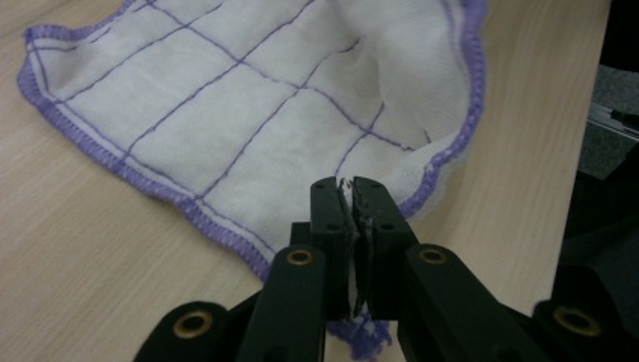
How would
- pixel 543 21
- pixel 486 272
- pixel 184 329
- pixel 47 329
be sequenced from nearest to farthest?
pixel 184 329 → pixel 47 329 → pixel 486 272 → pixel 543 21

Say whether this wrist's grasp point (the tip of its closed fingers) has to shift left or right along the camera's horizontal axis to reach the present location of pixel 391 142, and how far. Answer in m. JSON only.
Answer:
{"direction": "right", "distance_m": 0.026}

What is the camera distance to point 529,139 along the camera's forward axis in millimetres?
175

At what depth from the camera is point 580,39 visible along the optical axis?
0.226 meters

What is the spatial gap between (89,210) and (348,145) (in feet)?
0.381

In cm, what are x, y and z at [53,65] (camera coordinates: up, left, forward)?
(6.0, 13.8, 16.8)

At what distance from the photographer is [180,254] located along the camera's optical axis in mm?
128

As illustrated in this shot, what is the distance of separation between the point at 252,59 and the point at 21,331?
15.6 centimetres

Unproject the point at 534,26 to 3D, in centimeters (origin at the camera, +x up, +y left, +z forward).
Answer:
(11.0, -15.2, 23.0)

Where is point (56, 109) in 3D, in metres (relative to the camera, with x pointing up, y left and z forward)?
(0.035, 0.126, 0.156)

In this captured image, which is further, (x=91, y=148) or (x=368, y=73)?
(x=368, y=73)

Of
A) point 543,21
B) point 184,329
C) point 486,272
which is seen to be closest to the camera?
point 184,329

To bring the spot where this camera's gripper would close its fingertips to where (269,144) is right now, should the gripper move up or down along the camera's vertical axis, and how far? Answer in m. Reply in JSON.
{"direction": "up", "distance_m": 0.025}

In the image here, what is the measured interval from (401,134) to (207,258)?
10.6 cm

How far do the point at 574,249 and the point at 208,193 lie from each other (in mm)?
232

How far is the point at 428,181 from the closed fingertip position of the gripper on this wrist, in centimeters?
3.5

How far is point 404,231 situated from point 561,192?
5.11 inches

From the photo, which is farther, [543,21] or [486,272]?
[543,21]

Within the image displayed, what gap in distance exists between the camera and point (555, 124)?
0.183 meters

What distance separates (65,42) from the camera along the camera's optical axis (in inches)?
6.85

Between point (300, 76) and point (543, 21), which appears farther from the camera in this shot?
point (543, 21)

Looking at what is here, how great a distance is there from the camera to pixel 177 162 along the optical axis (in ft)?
0.487

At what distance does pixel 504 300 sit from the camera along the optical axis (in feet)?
0.424

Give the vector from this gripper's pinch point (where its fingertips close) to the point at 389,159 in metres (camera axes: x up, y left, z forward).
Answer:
(0.018, -0.024, 0.043)

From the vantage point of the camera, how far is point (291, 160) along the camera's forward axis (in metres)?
0.154

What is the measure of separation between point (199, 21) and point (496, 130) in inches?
7.26

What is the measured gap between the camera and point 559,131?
18.0 cm
